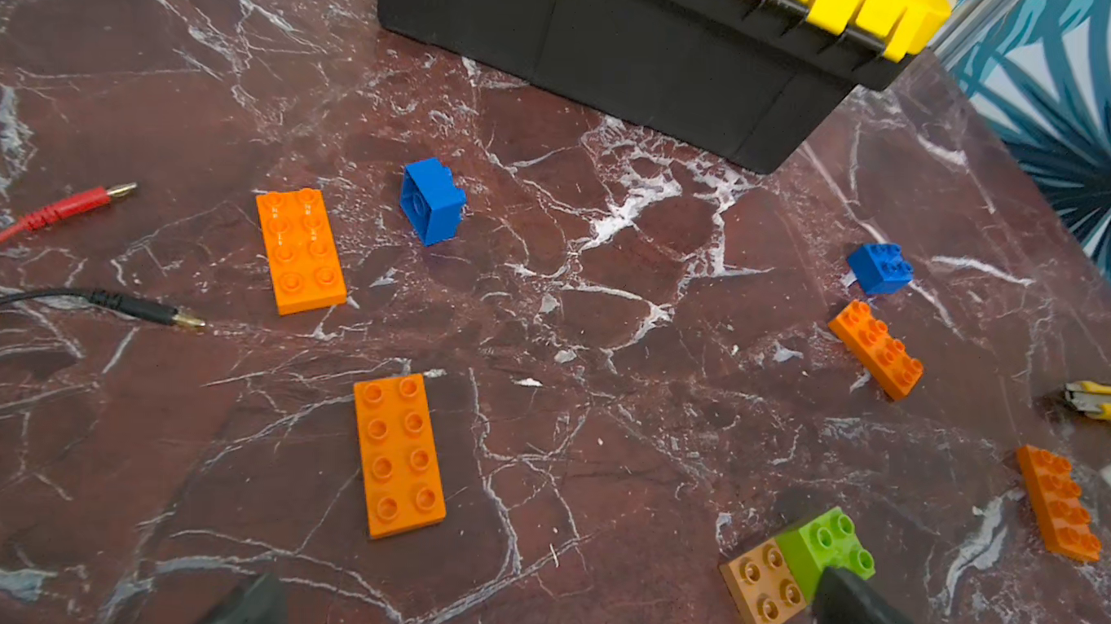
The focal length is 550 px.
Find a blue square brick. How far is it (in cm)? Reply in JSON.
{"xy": [432, 195], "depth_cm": 29.5}
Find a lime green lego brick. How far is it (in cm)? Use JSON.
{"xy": [818, 545], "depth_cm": 26.3}
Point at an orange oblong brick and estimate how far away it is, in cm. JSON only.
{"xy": [878, 349], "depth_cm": 38.1}
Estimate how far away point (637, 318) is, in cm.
33.8
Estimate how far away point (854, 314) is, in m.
0.383
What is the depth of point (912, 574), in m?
0.310
